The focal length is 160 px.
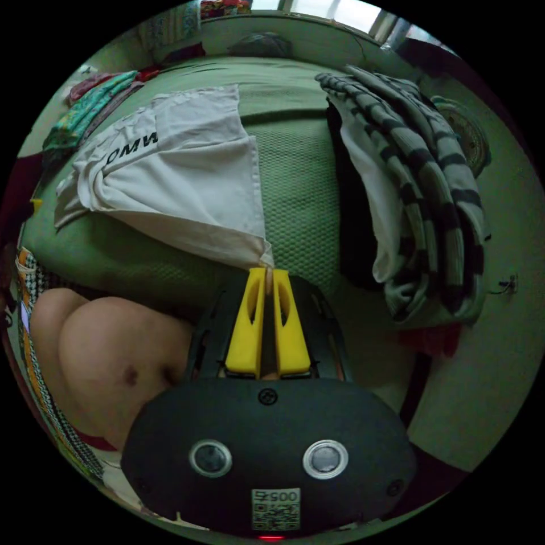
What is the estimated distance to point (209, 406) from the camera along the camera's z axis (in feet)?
0.131

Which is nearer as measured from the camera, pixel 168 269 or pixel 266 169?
pixel 168 269

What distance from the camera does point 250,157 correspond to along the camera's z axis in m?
0.187

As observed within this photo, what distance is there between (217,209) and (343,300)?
0.185 metres

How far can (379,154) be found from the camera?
7.0cm

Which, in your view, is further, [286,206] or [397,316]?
[286,206]

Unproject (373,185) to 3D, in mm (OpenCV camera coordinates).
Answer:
(65, -56, 82)

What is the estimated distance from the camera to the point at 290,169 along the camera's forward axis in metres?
0.195

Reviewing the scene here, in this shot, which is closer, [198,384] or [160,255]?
[198,384]

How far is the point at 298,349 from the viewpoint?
65 mm

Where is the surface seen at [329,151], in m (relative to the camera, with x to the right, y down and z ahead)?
(0.090, -0.192, 0.203)

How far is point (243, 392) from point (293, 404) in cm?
1.7

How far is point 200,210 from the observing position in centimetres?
16.4

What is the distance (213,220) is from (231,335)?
13.4 centimetres

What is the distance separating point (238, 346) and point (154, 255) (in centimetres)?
16.6

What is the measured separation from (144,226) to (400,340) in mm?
1081

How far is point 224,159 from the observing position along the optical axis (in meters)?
0.181

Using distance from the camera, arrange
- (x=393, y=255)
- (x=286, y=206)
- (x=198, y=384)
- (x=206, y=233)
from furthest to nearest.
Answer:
(x=286, y=206) > (x=206, y=233) > (x=393, y=255) > (x=198, y=384)

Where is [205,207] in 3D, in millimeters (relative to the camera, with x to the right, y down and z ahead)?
(-77, -76, 166)

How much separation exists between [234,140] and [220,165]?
50 mm

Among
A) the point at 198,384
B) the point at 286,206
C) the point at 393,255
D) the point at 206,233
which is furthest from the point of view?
the point at 286,206

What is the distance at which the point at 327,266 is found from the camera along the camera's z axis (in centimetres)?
17.6

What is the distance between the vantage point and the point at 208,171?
18.0 centimetres
